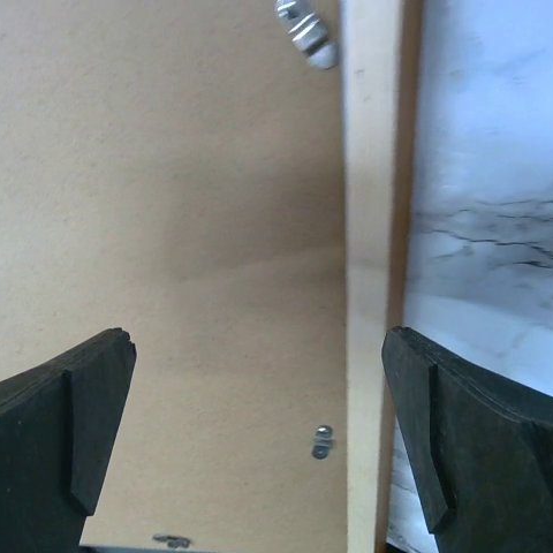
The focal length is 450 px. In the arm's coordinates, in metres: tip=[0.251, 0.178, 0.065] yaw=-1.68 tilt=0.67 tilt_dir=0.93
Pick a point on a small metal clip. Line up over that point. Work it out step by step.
Small metal clip: at (304, 25)
Spot straight below the gripper: (308, 293)
Offset right in the image ≈ -0.008 m
Offset up in the image ≈ 0.089 m
Image right, in the arm's axes = (cos(yaw), sin(yaw)) = (cos(-1.68), sin(-1.68)) = (-0.109, -0.994)
Image up, in the arm's axes = (-sin(yaw), cos(yaw)) = (0.994, -0.109)
Move = offset right × image right + offset up × image up = -0.008 × (-0.109, -0.994) + 0.089 × (0.994, -0.109) = (0.089, -0.002) m
Target = tip + move = (0.251, 0.178) + (0.089, -0.002) = (0.340, 0.176) m
Distance to move = √(0.089² + (-0.002)²) = 0.089 m
Lined up already (within 0.02 m)? 0.089 ≥ 0.02, so no
